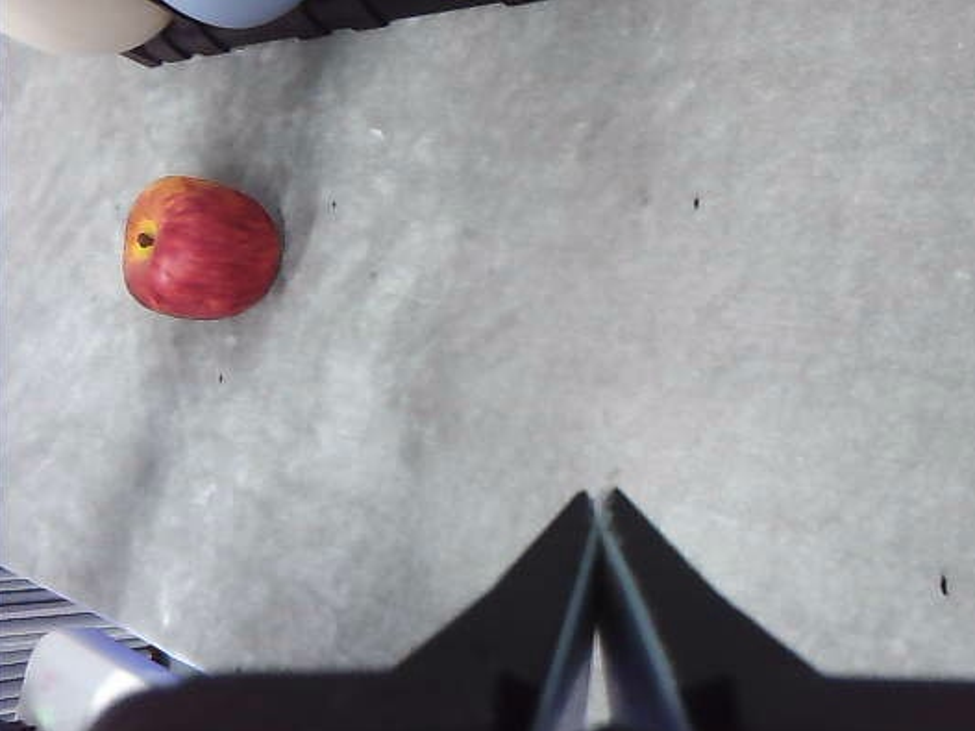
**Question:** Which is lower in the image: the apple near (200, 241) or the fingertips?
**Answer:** In the image, the fingertips appear lower than the apple near (200, 241).

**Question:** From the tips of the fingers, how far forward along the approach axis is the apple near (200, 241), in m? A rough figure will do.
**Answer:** About 0.29m along the axis.

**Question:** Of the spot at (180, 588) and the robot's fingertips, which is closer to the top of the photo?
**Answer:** The robot's fingertips are closer to the top edge than the spot at (180, 588).

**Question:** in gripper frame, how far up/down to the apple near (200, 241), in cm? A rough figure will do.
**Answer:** Shift 3cm down.

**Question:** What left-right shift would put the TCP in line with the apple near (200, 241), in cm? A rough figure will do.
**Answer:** I'd say 20cm to the left.

